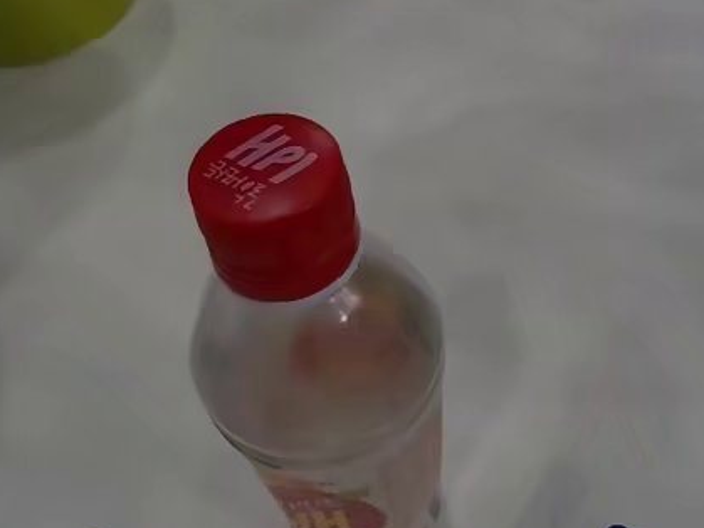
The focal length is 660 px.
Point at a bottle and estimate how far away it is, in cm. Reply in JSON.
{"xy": [331, 367], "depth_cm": 15.1}
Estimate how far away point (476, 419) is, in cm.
32.0
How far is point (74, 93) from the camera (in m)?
0.47
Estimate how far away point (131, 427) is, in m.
0.34
